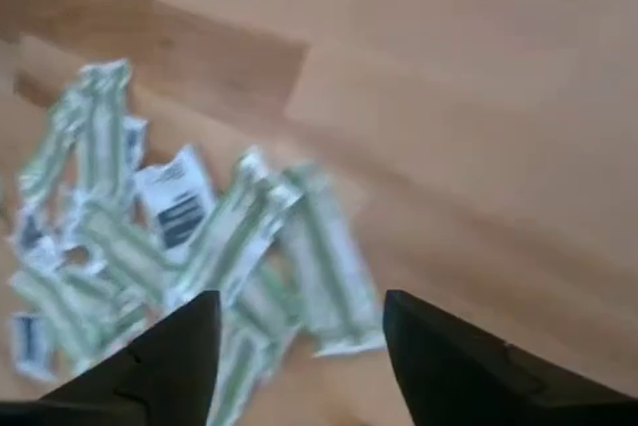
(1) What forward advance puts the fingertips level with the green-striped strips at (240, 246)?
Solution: 91 mm
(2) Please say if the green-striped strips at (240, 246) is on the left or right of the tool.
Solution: left
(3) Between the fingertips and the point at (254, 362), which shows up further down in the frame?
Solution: the point at (254, 362)
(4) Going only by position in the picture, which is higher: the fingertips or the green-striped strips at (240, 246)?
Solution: the green-striped strips at (240, 246)
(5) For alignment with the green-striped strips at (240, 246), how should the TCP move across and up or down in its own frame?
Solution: 23 mm to the left and 21 mm down
